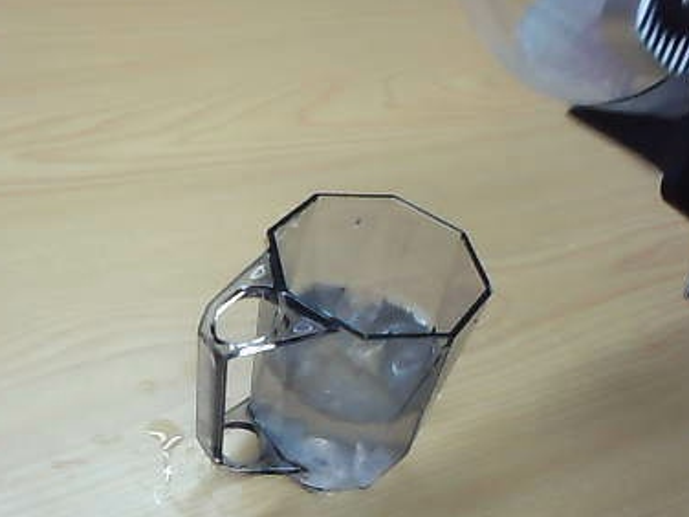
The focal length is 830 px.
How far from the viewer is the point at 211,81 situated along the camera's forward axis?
0.594 m

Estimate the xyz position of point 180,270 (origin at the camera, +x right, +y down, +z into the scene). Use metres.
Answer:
(-0.087, 0.006, 0.435)

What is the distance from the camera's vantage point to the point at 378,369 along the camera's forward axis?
295 millimetres

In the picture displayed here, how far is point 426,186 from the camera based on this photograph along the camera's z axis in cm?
54.4

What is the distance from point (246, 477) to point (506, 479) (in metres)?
0.117

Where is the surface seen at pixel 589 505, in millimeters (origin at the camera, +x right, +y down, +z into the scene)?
(108, 109, 371)

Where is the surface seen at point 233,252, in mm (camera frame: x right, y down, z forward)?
(-61, -4, 456)

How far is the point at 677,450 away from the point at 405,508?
14.6 cm

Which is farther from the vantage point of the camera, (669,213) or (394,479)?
(669,213)

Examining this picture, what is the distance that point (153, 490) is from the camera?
33.1 cm

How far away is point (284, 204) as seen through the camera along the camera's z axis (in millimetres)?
499

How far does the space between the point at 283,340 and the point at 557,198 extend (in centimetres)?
32.7

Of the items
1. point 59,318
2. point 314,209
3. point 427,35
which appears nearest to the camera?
point 314,209

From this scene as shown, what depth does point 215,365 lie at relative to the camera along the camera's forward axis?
0.905ft

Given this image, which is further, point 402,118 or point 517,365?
point 402,118

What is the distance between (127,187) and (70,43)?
17.5 cm

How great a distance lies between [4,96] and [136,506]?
31.8cm

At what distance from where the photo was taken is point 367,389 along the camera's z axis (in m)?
0.301

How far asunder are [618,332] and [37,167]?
0.342 m

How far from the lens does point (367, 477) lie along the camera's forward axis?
0.347 metres

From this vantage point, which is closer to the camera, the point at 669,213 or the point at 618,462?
the point at 618,462

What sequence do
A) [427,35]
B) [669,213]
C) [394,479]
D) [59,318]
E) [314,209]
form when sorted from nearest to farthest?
[314,209] → [394,479] → [59,318] → [669,213] → [427,35]

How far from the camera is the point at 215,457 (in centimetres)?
31.5
